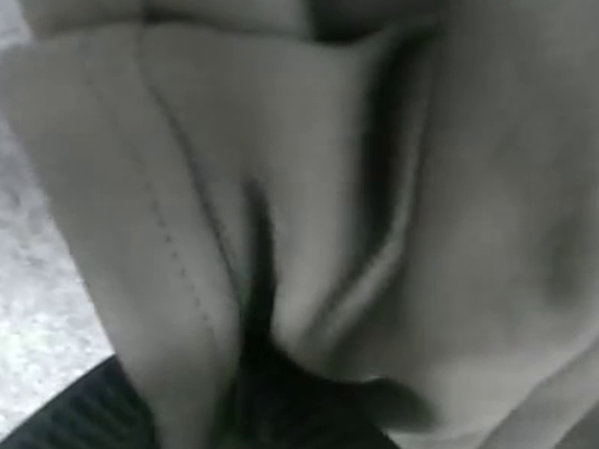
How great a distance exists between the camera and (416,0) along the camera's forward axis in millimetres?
91

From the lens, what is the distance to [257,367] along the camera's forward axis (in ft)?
0.387

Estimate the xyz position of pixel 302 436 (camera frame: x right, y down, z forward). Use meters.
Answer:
(0.000, 0.030, 0.099)

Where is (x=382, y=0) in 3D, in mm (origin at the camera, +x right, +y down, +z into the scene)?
(11, -29, 91)

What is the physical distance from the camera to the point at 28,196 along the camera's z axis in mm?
115

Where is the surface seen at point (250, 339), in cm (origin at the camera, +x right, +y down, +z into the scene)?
(-0.8, 2.0, 11.9)

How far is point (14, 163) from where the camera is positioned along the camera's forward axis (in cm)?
11.2

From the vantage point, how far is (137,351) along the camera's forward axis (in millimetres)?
108

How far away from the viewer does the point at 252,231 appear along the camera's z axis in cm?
10.8

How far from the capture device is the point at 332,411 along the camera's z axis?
10.5 cm

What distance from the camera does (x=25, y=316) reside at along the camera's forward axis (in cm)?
13.2

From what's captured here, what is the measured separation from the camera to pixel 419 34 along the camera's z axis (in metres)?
0.092

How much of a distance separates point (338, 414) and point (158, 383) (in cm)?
2.9
